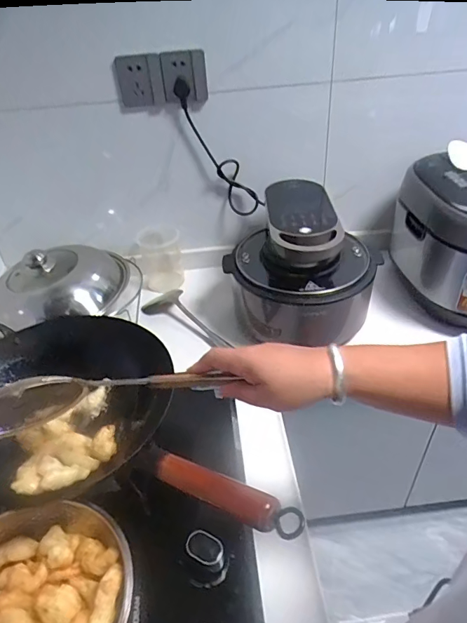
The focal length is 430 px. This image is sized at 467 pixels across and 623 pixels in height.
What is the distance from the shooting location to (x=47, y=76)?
90.9 centimetres

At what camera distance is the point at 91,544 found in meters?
0.525

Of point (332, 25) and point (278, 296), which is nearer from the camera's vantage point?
point (278, 296)

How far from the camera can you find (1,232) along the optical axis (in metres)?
1.250

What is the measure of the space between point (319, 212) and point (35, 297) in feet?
1.952

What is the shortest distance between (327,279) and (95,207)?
702 mm

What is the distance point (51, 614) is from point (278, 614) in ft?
0.839

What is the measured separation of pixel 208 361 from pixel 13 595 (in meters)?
0.359

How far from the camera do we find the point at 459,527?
52.54 inches

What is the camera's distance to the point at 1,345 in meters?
0.681

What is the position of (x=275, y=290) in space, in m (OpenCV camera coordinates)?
(0.074, -0.038, 0.758)

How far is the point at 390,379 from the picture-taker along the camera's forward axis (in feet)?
1.268

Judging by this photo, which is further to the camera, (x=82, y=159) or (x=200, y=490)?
(x=82, y=159)

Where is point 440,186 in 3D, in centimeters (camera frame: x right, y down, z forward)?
(38.7, -23.3, 79.6)

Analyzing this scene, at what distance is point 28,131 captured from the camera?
40.74 inches

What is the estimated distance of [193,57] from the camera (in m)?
0.837

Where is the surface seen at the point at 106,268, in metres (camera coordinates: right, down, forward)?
(-0.284, -0.097, 0.957)

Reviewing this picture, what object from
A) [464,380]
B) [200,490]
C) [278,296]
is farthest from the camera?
[278,296]

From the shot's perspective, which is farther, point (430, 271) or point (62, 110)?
point (62, 110)

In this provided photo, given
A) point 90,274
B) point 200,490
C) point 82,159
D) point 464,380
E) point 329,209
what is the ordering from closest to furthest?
point 464,380 < point 200,490 < point 329,209 < point 90,274 < point 82,159

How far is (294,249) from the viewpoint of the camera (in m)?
0.737

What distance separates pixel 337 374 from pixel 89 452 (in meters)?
0.388

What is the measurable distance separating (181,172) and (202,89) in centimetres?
18.9
